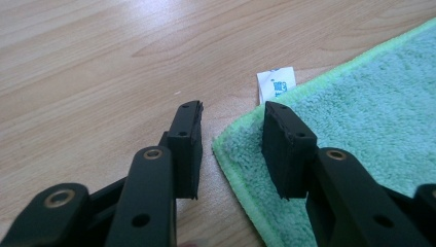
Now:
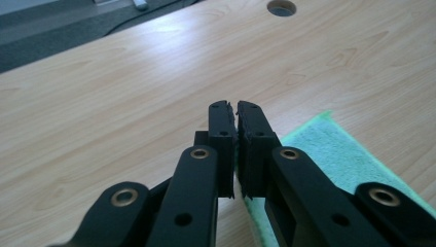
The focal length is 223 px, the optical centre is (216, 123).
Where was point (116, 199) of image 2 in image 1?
on the gripper
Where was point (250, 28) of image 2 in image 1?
out of view
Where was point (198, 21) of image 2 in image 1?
out of view
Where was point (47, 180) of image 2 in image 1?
out of view
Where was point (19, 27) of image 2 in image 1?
out of view
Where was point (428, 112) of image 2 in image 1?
out of view
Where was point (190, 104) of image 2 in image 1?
[120, 19]
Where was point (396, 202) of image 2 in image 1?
on the gripper
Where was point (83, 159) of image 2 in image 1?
out of view
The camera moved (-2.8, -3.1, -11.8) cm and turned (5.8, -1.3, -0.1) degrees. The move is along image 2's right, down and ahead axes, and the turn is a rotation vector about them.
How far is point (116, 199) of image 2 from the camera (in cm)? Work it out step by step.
In image 1: it moves with the camera, so can't triangulate
Depth by eye ≈ 6.1 cm
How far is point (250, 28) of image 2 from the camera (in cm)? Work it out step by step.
In image 1: out of view, so can't triangulate
Depth by eye ≈ 34.1 cm
